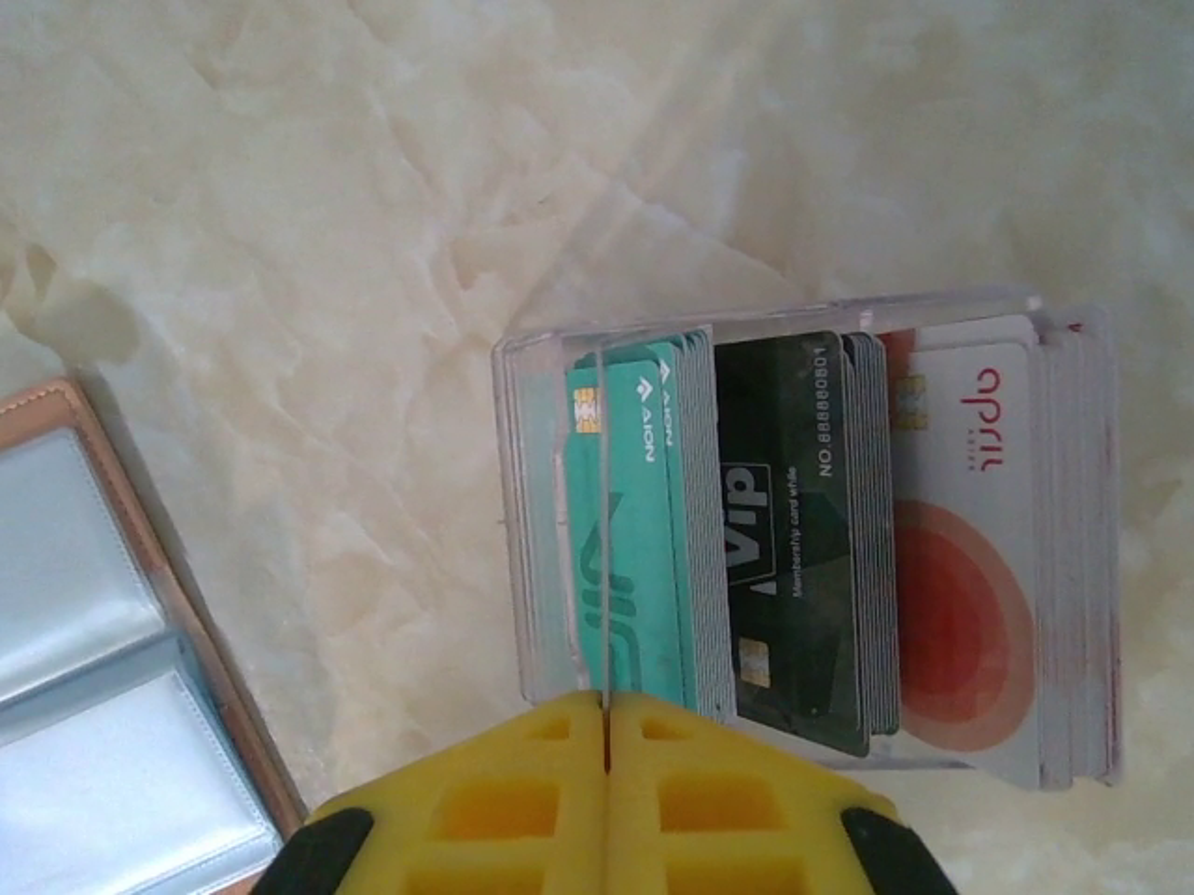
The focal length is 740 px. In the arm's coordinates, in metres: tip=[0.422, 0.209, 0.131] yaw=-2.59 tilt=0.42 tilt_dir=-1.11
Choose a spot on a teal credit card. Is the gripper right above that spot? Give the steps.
Teal credit card: pixel (648, 647)
Where the gripper would land: (585, 593)
Offset right in the image ≈ 0.014 m
Offset up in the image ≈ -0.011 m
Image right, in the arm's axes = (cos(yaw), sin(yaw)) = (cos(-2.59), sin(-2.59)) = (-0.852, -0.524)
Image up, in the arm's axes = (-sin(yaw), cos(yaw)) = (0.524, -0.852)
Move = offset right · image right + offset up · image up = 0.014 · (-0.852, -0.524) + (-0.011) · (0.524, -0.852) = (-0.018, 0.002) m
Target = tip + move = (0.422, 0.209) + (-0.018, 0.002) = (0.404, 0.211) m
Distance to move = √((-0.018)² + 0.002²) = 0.018 m
Lined up (within 0.02 m)? 0.018 < 0.02, so yes
